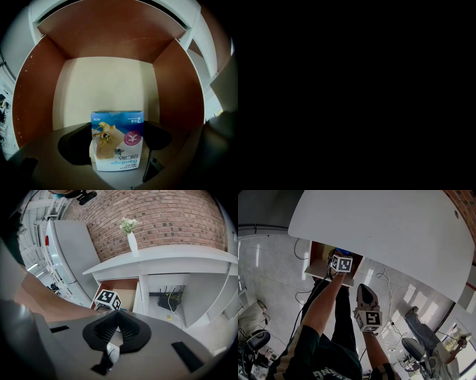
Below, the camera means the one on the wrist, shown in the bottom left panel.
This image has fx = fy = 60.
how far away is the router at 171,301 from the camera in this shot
about 613 millimetres
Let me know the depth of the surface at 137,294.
about 238 millimetres
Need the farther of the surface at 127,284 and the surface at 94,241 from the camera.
the surface at 94,241
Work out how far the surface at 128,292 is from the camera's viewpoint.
about 373 millimetres
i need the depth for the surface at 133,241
about 440 millimetres
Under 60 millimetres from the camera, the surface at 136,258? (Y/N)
N
